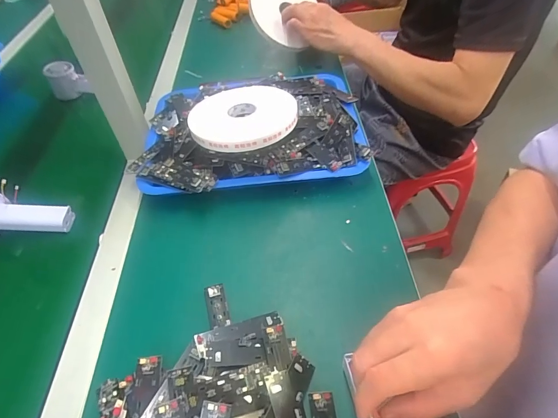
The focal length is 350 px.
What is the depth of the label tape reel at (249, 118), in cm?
48.4
